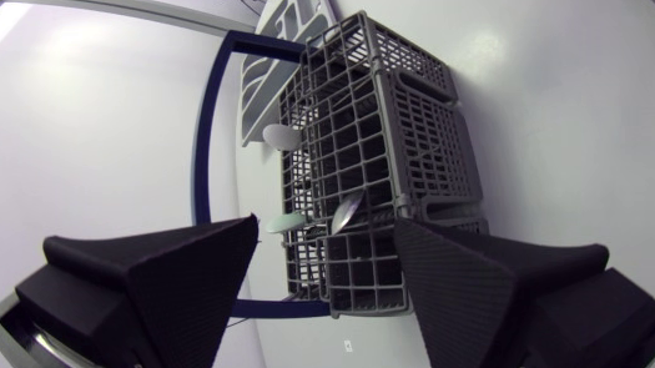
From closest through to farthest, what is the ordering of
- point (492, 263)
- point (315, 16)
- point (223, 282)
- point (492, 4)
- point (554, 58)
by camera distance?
point (492, 263) < point (223, 282) < point (554, 58) < point (492, 4) < point (315, 16)

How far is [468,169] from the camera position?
0.218 m

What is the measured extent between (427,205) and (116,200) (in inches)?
30.53

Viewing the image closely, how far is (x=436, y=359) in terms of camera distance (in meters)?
0.069

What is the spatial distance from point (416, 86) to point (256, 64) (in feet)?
1.868

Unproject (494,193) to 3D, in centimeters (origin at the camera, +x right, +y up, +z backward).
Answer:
(14.4, -1.2, -21.5)

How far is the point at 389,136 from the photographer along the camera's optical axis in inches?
6.38

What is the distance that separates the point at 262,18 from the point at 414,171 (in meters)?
0.916

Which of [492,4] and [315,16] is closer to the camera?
[492,4]

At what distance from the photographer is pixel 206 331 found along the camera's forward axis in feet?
0.227

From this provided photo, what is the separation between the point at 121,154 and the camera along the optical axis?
678 millimetres

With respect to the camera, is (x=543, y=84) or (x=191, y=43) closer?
(x=543, y=84)

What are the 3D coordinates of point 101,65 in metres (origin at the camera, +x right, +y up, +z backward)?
(-0.864, 0.414, -0.747)

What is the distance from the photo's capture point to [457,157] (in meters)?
0.210

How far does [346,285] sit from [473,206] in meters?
0.124

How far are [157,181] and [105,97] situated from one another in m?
0.386

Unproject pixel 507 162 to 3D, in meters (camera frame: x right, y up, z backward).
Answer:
(0.152, 0.014, -0.205)

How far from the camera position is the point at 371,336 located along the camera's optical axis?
12.78 inches

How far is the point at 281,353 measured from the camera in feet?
1.727

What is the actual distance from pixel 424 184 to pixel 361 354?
284 millimetres

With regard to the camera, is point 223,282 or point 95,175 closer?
point 223,282

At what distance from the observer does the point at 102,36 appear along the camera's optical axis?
79.3cm

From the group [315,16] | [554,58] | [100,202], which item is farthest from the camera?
[100,202]
